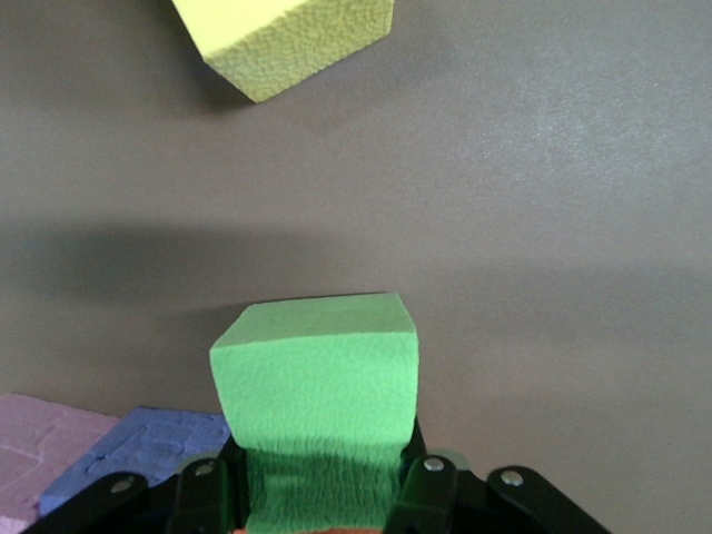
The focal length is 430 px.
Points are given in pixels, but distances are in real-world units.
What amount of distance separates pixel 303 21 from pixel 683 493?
0.257 metres

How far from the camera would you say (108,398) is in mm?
200

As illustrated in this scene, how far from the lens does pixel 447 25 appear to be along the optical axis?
0.547 feet

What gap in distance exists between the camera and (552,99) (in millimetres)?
171

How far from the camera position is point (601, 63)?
0.551ft

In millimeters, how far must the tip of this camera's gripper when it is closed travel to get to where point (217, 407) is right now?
65

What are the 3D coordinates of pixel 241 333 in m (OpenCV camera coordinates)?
(-0.035, 0.020, 0.130)

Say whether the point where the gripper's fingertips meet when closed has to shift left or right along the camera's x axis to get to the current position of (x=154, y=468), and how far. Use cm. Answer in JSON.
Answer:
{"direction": "left", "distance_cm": 6.3}

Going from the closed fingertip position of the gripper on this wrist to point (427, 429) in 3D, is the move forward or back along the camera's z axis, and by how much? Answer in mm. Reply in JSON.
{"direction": "forward", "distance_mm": 36}

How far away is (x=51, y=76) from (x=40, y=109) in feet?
0.047

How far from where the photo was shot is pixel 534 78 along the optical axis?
0.170 meters

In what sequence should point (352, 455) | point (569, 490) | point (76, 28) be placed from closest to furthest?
1. point (352, 455)
2. point (76, 28)
3. point (569, 490)

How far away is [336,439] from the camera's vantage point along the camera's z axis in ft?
0.409

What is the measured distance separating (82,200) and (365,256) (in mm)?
124

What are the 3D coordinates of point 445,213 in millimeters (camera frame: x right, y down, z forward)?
(36, -23, 181)

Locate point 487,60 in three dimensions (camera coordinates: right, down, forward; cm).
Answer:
(5.1, -8.2, 16.9)

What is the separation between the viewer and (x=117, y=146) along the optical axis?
0.586ft

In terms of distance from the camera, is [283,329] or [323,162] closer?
[283,329]

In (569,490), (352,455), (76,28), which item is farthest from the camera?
(569,490)

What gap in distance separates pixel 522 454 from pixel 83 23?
0.264m

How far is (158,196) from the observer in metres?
0.182

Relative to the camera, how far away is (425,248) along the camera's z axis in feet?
0.603

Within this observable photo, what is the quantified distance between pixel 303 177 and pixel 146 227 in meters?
0.072

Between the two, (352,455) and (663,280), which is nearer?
(352,455)

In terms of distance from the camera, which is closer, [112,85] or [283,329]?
[283,329]

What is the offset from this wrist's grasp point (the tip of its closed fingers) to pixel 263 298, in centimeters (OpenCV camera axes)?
(-3.1, -4.7, 2.6)
